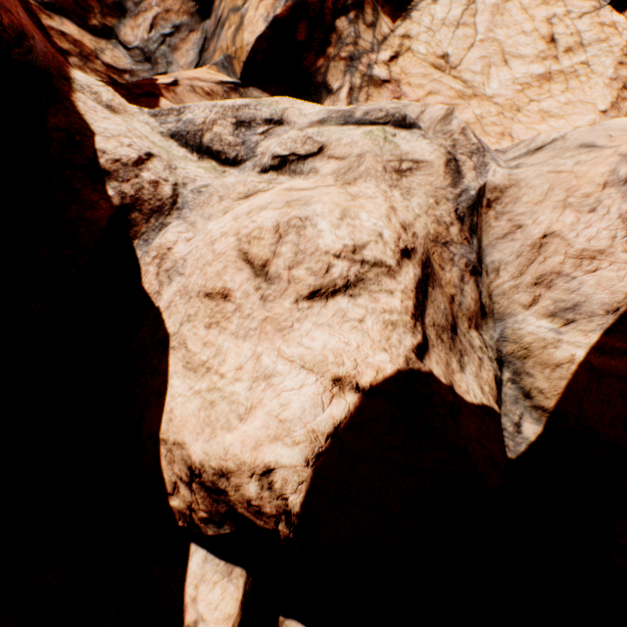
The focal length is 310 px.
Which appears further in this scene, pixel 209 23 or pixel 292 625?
pixel 209 23

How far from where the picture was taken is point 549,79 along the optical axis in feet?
39.7

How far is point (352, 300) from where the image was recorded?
2.30 meters

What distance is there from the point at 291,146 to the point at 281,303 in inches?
126

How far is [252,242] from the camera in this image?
2.78 metres

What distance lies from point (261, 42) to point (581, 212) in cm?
1252

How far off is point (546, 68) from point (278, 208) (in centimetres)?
1596

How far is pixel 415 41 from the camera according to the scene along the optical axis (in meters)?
12.4

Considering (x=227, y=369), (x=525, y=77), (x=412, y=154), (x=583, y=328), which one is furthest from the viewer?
(x=525, y=77)

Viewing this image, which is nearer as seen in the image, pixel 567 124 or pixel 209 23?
pixel 567 124

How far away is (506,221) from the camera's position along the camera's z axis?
11.7 feet

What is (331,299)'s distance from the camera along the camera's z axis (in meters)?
2.33

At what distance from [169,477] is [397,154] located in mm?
4360

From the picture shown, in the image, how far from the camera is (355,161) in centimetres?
384

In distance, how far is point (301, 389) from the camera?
2.10m

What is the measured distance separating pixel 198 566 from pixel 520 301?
407 cm

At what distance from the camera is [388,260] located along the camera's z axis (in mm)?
2455

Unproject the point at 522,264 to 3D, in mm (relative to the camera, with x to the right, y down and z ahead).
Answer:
(2252, -533, 3375)

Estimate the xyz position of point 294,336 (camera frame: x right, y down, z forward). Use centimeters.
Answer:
(-14, 17, 228)

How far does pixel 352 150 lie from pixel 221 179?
6.89 feet

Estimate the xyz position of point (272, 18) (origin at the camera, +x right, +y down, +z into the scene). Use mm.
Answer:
(-1411, -10254, 10883)

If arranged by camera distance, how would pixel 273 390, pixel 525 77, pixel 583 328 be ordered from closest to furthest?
pixel 273 390 → pixel 583 328 → pixel 525 77

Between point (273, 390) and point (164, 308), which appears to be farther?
point (164, 308)
